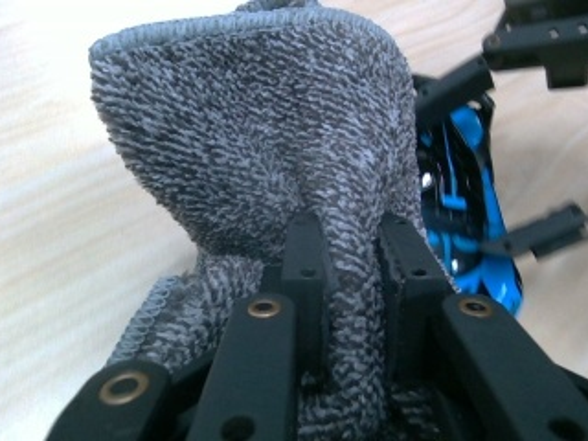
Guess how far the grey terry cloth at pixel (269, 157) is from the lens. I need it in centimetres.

It's roughly 8.8 cm from the lens.

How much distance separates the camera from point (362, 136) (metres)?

0.086 m or so.

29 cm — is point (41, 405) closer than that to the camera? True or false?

true

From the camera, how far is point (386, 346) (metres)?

0.075 m from the camera.

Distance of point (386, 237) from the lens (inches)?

3.2 in from the camera.

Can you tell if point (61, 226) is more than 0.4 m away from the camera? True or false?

false

